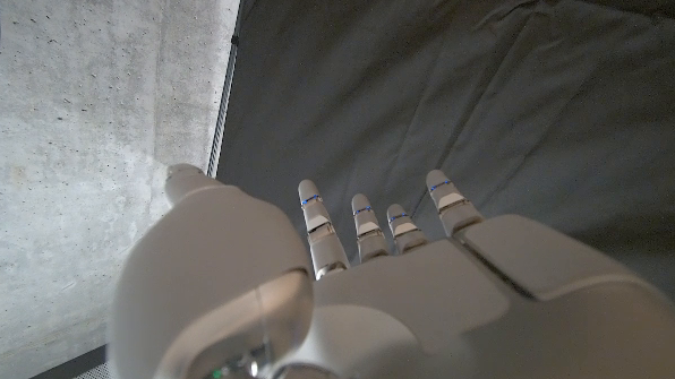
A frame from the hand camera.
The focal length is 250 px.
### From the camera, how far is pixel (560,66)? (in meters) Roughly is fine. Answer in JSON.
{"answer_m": 0.37}

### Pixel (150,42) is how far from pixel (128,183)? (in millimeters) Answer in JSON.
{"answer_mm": 434}

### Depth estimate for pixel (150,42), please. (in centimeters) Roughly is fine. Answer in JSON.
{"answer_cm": 73}

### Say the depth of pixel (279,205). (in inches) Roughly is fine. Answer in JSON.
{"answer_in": 32}

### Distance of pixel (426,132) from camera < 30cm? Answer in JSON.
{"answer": false}

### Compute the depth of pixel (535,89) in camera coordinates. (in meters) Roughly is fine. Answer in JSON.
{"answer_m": 0.39}

